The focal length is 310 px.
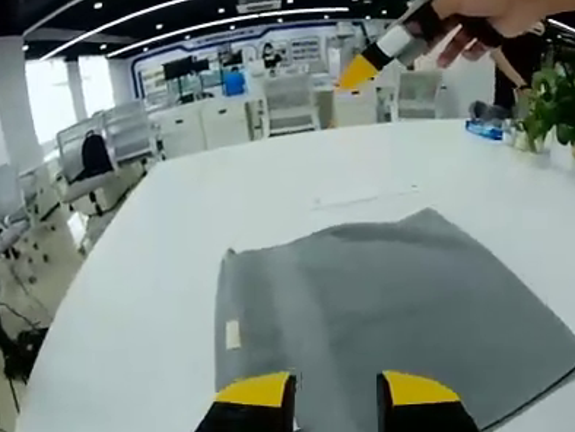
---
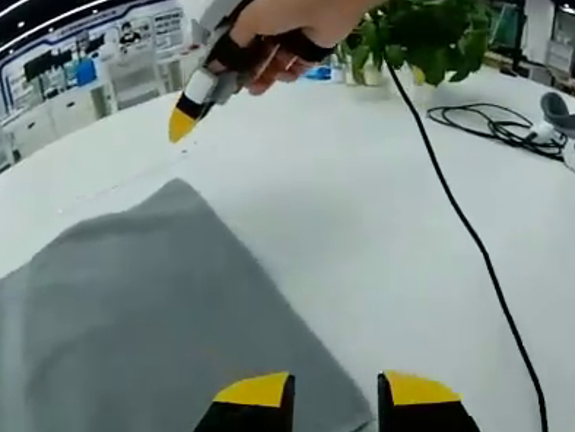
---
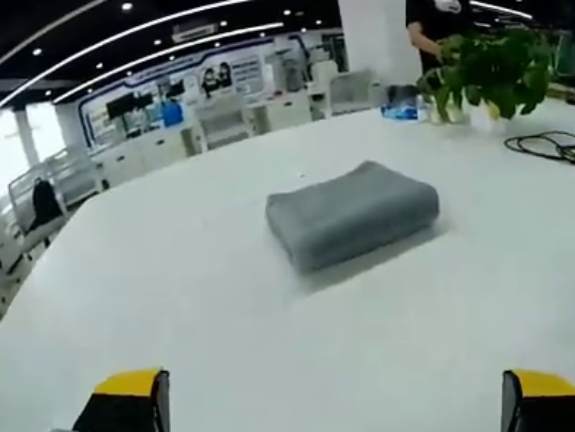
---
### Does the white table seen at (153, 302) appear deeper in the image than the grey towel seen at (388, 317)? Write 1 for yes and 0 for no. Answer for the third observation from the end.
1

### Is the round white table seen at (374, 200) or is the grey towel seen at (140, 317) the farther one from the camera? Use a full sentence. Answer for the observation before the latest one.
Comparing the grey towel seen at (140, 317) and the round white table seen at (374, 200), the more distant object is the round white table.

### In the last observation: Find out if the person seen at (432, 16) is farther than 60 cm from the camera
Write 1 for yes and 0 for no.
1

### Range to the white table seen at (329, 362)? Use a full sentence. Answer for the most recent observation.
The estimated depth of the white table seen at (329, 362) from the camera is 21.8 cm.

